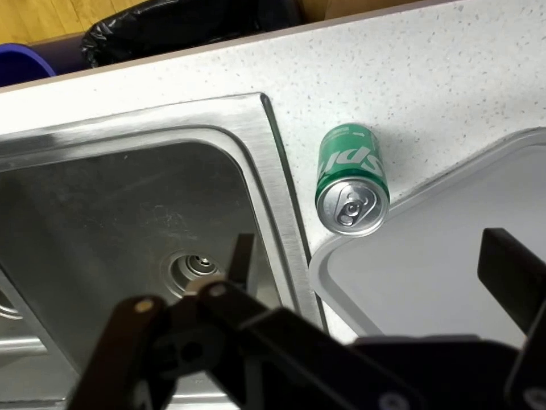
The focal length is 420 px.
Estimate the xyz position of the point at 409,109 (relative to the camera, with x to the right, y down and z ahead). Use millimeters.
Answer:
(123, -86, 368)

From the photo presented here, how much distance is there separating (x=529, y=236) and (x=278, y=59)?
0.31m

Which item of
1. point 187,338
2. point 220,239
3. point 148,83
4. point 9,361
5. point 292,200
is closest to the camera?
point 187,338

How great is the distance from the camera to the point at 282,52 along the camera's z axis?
1.173ft

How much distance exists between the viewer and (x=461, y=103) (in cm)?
35.8

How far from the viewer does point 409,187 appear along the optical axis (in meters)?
0.41

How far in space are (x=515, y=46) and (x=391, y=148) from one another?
12.9 centimetres

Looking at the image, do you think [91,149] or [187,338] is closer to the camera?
[187,338]

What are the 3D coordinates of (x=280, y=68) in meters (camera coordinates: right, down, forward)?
(0.007, -0.120, 0.365)

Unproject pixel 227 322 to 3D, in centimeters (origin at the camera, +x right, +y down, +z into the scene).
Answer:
(-1.1, 2.8, 9.9)

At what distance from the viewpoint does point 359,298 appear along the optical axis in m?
0.49

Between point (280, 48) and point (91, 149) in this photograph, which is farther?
point (91, 149)

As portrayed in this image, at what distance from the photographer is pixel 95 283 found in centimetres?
70.8

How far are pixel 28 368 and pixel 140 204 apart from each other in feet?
1.40

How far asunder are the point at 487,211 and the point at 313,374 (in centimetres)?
39.2

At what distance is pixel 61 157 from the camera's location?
1.475ft

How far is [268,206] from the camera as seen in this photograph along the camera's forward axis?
445 millimetres

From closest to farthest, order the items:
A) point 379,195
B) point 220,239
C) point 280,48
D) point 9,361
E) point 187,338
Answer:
1. point 187,338
2. point 379,195
3. point 280,48
4. point 220,239
5. point 9,361

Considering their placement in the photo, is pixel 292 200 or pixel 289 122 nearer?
pixel 289 122

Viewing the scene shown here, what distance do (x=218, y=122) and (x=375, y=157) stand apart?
156mm

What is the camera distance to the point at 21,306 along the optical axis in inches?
23.53

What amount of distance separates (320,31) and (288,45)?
30 millimetres

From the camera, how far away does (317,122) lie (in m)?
0.39
